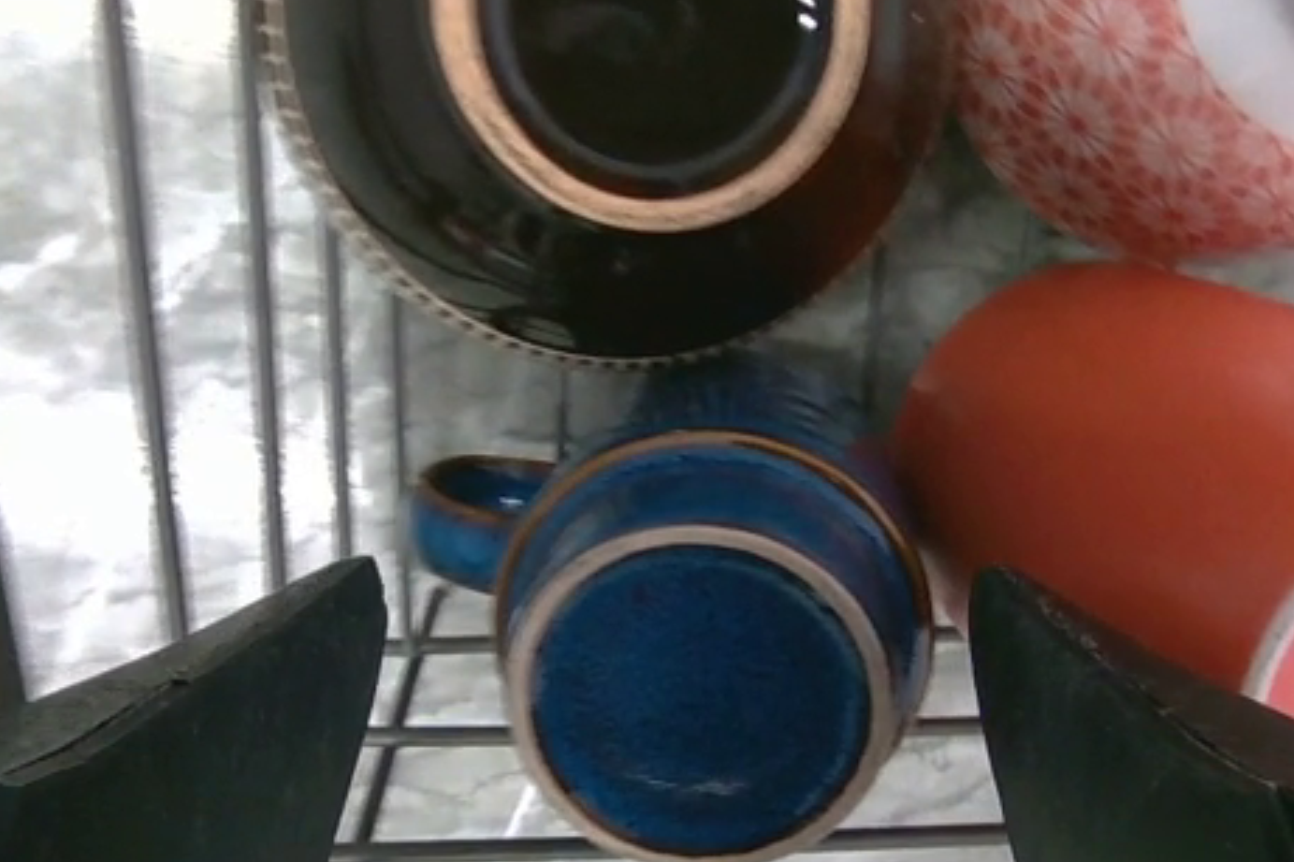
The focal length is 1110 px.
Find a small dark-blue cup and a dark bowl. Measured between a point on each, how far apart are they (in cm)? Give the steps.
Small dark-blue cup: at (703, 686), depth ≈ 14.1 cm
Dark bowl: at (621, 37), depth ≈ 13.4 cm
Gap across the image ≈ 8.1 cm
Depth gap = 14.1 - 13.4 = 0.7 cm
Distance = √(gap across the image² + depth gap²) = √(8.1² + 0.7²) = 8.1 cm
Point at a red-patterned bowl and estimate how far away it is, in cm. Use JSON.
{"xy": [1197, 37], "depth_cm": 16.1}
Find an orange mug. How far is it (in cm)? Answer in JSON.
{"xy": [1197, 501], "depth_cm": 13.7}
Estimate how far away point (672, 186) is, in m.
0.14
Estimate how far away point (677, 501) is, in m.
0.14
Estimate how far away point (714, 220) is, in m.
0.14
